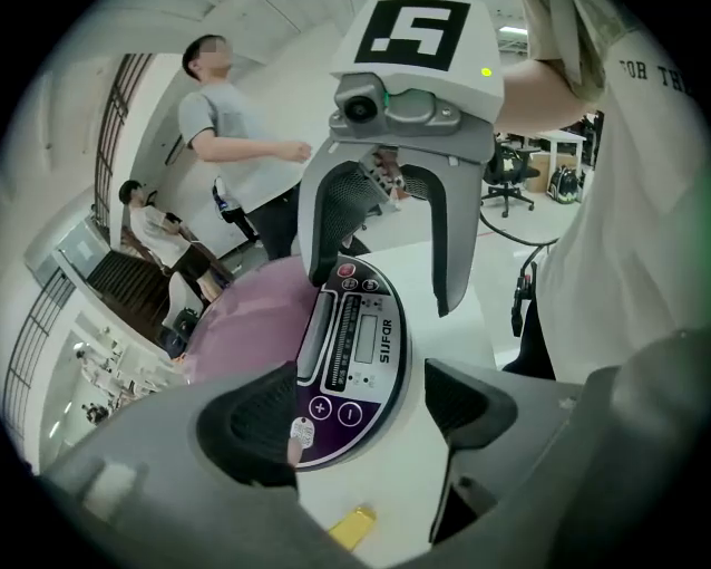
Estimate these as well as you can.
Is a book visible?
Nope.
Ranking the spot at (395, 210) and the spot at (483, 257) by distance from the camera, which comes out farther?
The spot at (395, 210).
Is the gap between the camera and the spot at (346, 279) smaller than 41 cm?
Yep.
